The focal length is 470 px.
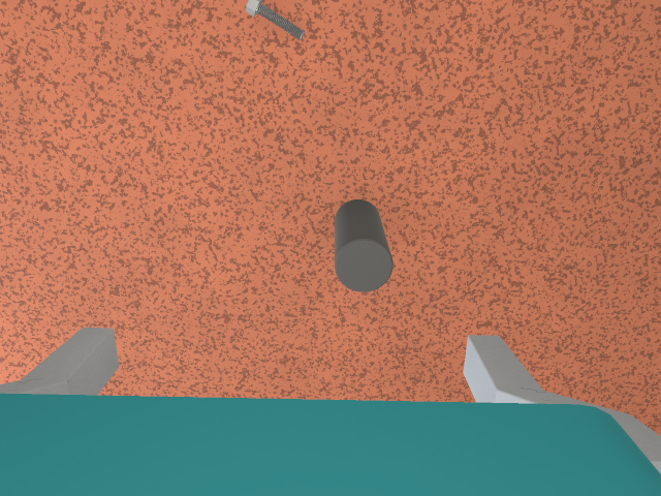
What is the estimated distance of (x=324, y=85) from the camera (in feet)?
0.920

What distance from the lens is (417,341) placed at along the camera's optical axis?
0.346 metres

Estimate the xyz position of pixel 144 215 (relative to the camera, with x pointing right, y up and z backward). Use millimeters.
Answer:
(-124, 22, -312)

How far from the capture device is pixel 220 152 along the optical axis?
29.6 centimetres

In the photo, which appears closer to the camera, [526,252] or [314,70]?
[314,70]

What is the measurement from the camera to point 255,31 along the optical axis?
0.270 m

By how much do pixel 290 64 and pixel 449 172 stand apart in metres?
0.118

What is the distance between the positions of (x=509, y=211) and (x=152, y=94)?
23.7cm

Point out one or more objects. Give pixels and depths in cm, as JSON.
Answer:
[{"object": "cylinder", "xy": [360, 247], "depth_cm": 23.9}, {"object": "bolt", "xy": [273, 18], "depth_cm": 26.1}]

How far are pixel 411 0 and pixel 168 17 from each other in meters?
0.138

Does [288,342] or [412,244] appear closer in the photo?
[412,244]

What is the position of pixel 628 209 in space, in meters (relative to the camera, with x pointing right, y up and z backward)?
(0.195, 0.025, -0.307)

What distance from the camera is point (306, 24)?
0.268 m

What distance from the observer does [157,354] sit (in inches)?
13.86

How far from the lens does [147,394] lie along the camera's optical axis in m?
0.365

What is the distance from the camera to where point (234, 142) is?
11.54 inches

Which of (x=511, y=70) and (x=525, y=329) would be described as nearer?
(x=511, y=70)

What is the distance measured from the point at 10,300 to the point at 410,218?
288 millimetres
